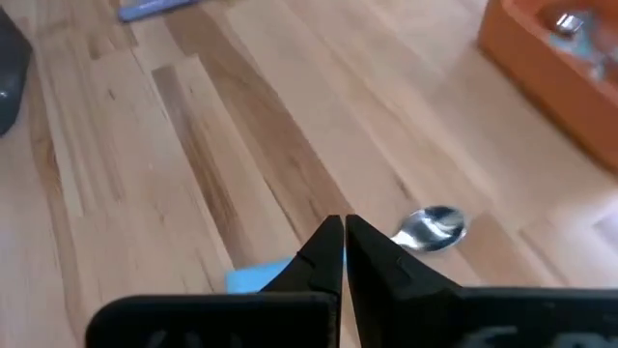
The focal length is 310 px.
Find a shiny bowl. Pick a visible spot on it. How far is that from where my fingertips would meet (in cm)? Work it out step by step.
Where the fingertips would meet: at (345, 228), depth ≈ 10.9 cm
Shiny bowl: at (435, 227), depth ≈ 20.3 cm
Ahead = object depth - fingertip depth = 20.3 - 10.9 = 9.4 cm
Right of the fingertips ≈ 6.7 cm
Down from the fingertips ≈ 1.6 cm
Total distance = sqrt(ahead^2 + right^2 + down^2) = sqrt(9.4^2 + 6.7^2 + 1.6^2) = 11.7 cm
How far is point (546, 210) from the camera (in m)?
0.219
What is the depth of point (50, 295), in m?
0.193
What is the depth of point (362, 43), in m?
0.297
